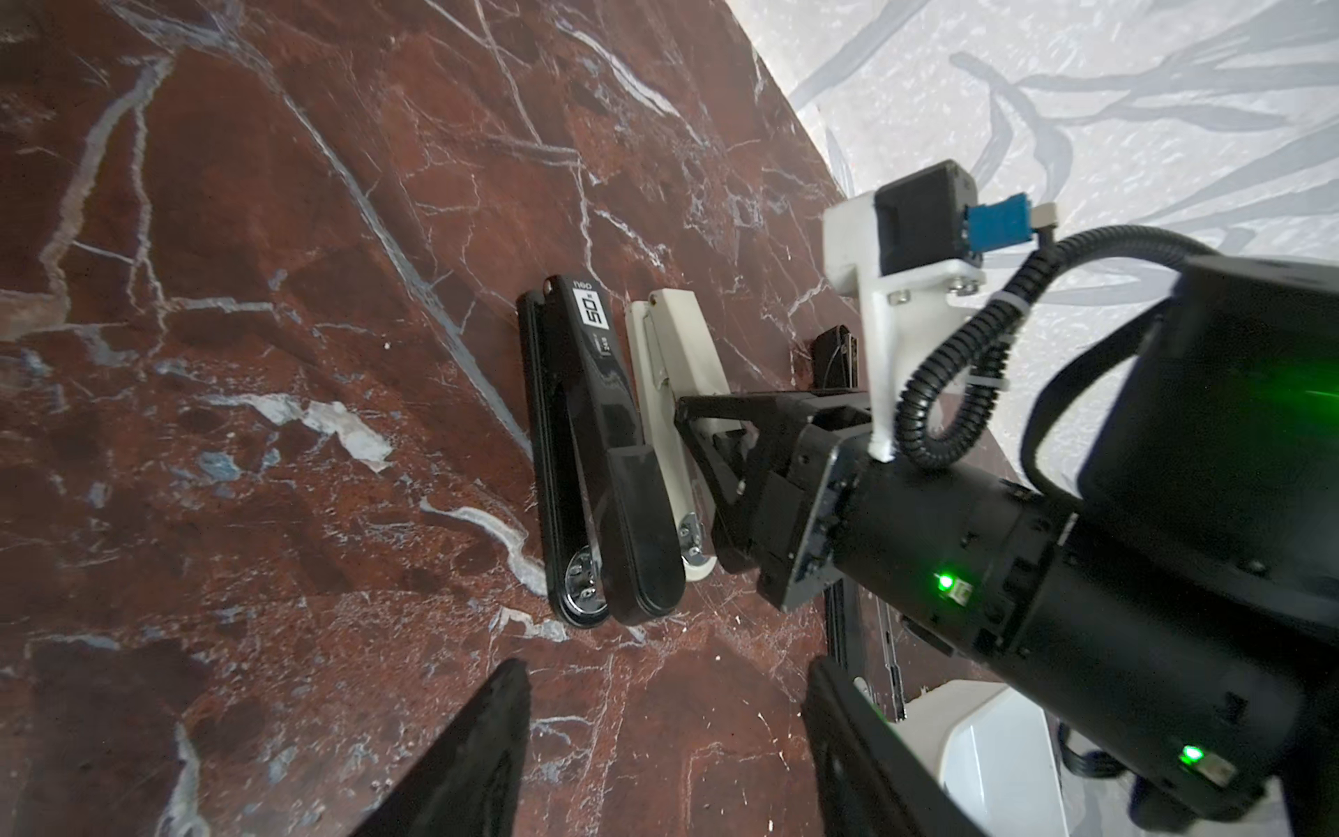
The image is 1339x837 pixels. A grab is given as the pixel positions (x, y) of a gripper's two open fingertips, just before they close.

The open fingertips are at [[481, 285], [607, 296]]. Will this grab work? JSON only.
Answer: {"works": false, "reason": "off_balance"}

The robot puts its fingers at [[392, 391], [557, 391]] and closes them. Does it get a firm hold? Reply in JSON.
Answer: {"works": false, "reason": "finger_hits_object"}

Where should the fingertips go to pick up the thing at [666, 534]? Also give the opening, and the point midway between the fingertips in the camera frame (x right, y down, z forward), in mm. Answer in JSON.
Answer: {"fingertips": [[524, 460], [647, 439]], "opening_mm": 65, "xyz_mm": [-34, 14, 213]}

